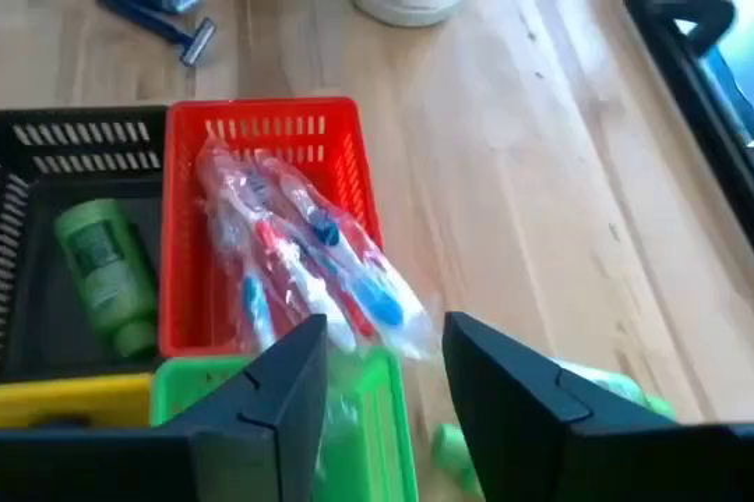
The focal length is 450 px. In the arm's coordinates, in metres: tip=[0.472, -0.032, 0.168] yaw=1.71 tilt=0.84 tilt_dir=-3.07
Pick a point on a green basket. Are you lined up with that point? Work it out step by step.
Green basket: pixel (366, 465)
Going straight down, the gripper lands at: (347, 417)
Gap right in the image ≈ 0.011 m
Gap up in the image ≈ -0.025 m
Image right, in the arm's axes = (cos(yaw), sin(yaw)) = (cos(1.71), sin(1.71)) = (-0.139, 0.990)
Image up, in the arm's axes = (-sin(yaw), cos(yaw)) = (-0.990, -0.139)
Move = gap right × image right + gap up × image up = 0.011 × (-0.139, 0.990) + (-0.025) × (-0.990, -0.139) = (0.023, 0.014) m
Goal = tip + move = (0.472, -0.032) + (0.023, 0.014) = (0.495, -0.018) m
Length of the move = √(0.023² + 0.014²) = 0.027 m
Lined up (within 0.02 m)? 0.027 ≥ 0.02, so no
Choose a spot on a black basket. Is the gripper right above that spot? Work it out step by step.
Black basket: pixel (43, 159)
Going straight down, the gripper lands at: (347, 417)
Gap right in the image ≈ -0.194 m
Gap up in the image ≈ 0.145 m
Image right, in the arm's axes = (cos(yaw), sin(yaw)) = (cos(1.71), sin(1.71)) = (-0.139, 0.990)
Image up, in the arm's axes = (-sin(yaw), cos(yaw)) = (-0.990, -0.139)
Move = gap right × image right + gap up × image up = -0.194 × (-0.139, 0.990) + 0.145 × (-0.990, -0.139) = (-0.117, -0.212) m
Goal = tip + move = (0.472, -0.032) + (-0.117, -0.212) = (0.355, -0.244) m
Length of the move = √((-0.117)² + (-0.212)²) = 0.242 m
Lined up (within 0.02 m)? 0.242 ≥ 0.02, so no
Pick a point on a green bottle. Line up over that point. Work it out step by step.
Green bottle: pixel (112, 278)
Going straight down, the gripper lands at: (347, 417)
Gap right in the image ≈ -0.134 m
Gap up in the image ≈ 0.067 m
Image right, in the arm's axes = (cos(yaw), sin(yaw)) = (cos(1.71), sin(1.71)) = (-0.139, 0.990)
Image up, in the arm's axes = (-sin(yaw), cos(yaw)) = (-0.990, -0.139)
Move = gap right × image right + gap up × image up = -0.134 × (-0.139, 0.990) + 0.067 × (-0.990, -0.139) = (-0.048, -0.142) m
Goal = tip + move = (0.472, -0.032) + (-0.048, -0.142) = (0.424, -0.174) m
Length of the move = √((-0.048)² + (-0.142)²) = 0.150 m
Lined up already (within 0.02 m)? 0.150 ≥ 0.02, so no
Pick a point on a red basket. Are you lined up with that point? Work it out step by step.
Red basket: pixel (302, 127)
Going straight down, the gripper lands at: (347, 417)
Gap right in the image ≈ -0.034 m
Gap up in the image ≈ 0.171 m
Image right, in the arm's axes = (cos(yaw), sin(yaw)) = (cos(1.71), sin(1.71)) = (-0.139, 0.990)
Image up, in the arm's axes = (-sin(yaw), cos(yaw)) = (-0.990, -0.139)
Move = gap right × image right + gap up × image up = -0.034 × (-0.139, 0.990) + 0.171 × (-0.990, -0.139) = (-0.165, -0.057) m
Goal = tip + move = (0.472, -0.032) + (-0.165, -0.057) = (0.307, -0.089) m
Length of the move = √((-0.165)² + (-0.057)²) = 0.175 m
Lined up (within 0.02 m)? 0.175 ≥ 0.02, so no
